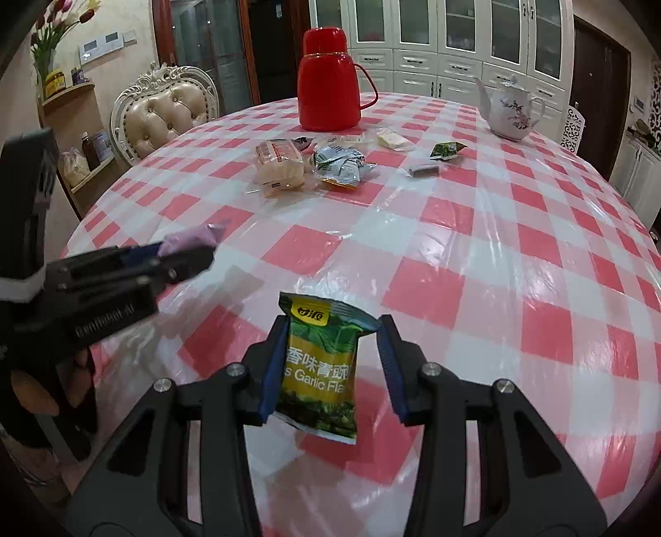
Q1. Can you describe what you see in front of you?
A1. My gripper is around a snack packet at a large table with a checked cover, with more small packets, a jug and a teapot further back and cabinets and a chair behind.

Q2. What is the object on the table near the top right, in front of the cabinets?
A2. A white teapot

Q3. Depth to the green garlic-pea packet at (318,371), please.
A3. 101 millimeters.

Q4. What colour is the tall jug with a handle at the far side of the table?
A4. Red

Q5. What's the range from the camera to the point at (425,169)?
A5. 309 millimeters.

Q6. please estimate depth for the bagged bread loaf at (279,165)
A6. 260 millimeters.

